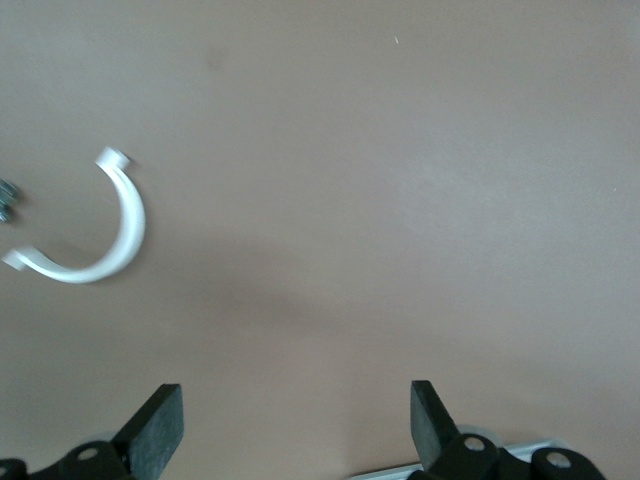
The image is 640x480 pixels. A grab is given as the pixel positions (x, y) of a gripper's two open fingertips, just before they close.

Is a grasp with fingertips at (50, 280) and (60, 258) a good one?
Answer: Yes

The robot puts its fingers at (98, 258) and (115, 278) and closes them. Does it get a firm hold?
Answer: Yes

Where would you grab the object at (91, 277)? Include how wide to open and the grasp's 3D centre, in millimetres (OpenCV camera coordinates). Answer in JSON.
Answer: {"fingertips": [[109, 246], [131, 269]], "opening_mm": 40, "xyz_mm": [-259, 18, 492]}

